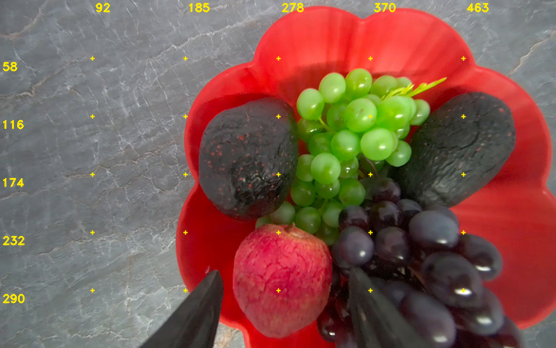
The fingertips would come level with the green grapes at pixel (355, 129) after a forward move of 0.05 metres.
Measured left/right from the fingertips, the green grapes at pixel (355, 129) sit 0.05 metres to the right.
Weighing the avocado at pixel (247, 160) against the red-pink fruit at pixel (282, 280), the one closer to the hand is the red-pink fruit.
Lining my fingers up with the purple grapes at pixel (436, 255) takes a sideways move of 0.07 metres to the right.
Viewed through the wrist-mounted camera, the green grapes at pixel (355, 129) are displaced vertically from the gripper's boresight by 0.06 metres up.
